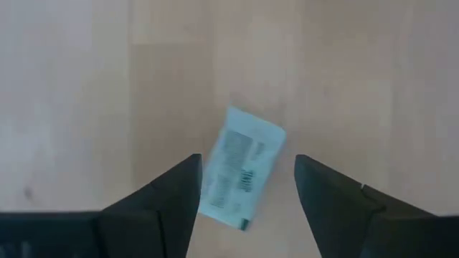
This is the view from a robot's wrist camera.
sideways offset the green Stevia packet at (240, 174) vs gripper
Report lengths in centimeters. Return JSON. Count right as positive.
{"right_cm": -0.4}

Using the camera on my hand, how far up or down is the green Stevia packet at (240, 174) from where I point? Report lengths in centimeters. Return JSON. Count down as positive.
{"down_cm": 1.1}

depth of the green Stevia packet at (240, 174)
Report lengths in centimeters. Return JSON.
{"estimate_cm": 12.5}

